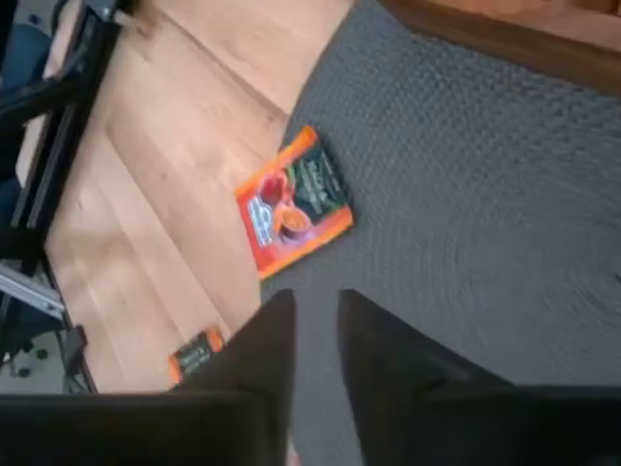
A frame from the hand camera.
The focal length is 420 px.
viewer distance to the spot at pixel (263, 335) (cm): 8
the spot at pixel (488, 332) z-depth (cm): 18
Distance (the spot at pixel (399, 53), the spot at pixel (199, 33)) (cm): 19
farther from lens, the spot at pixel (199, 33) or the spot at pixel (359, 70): spot at pixel (199, 33)
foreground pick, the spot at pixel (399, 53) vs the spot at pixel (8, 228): spot at pixel (399, 53)
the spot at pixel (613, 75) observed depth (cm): 15
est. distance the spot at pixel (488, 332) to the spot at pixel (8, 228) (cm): 55
